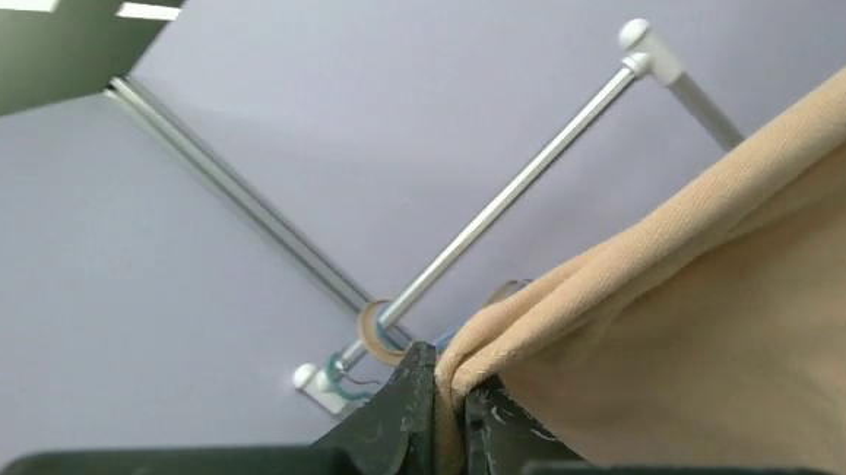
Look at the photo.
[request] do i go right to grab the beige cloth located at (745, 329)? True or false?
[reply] True.
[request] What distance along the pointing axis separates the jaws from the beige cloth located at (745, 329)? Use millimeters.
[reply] 17 mm.
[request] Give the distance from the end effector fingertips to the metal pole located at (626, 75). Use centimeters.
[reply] 43.5 cm.
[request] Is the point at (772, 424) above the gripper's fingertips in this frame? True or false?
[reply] False.
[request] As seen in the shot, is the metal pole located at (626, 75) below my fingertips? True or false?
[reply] False.
